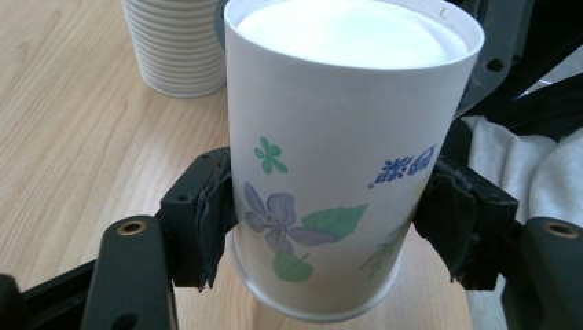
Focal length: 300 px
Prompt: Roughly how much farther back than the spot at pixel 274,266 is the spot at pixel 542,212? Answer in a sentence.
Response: The depth offset of the spot at pixel 542,212 relative to the spot at pixel 274,266 is 10.5 centimetres.

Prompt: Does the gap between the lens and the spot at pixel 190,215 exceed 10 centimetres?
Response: No

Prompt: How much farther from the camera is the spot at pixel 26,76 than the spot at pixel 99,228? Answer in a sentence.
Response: The spot at pixel 26,76 sits deeper in the scene than the spot at pixel 99,228, by 4.8 centimetres.

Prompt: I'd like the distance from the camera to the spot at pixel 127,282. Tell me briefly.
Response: The spot at pixel 127,282 sits 5.4 centimetres from the camera.

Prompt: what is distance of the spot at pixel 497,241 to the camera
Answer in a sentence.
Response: In camera coordinates, the spot at pixel 497,241 has a depth of 7.3 centimetres.

